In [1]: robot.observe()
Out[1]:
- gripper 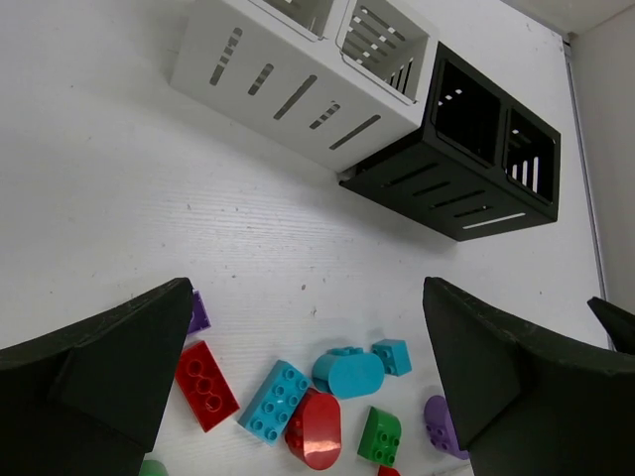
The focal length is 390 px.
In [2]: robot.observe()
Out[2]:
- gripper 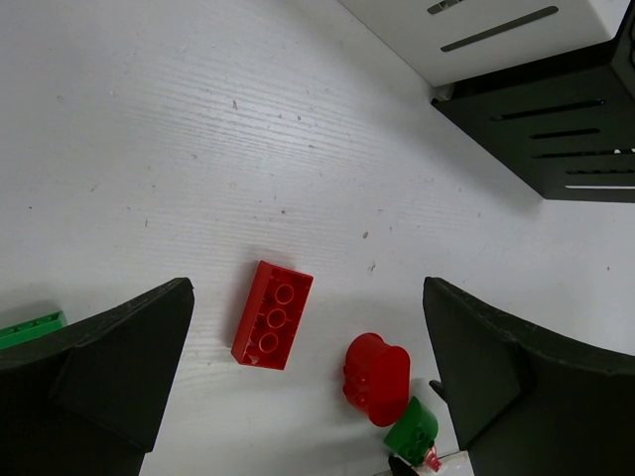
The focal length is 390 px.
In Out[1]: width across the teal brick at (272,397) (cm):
3.6
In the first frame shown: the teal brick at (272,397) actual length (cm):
6.2
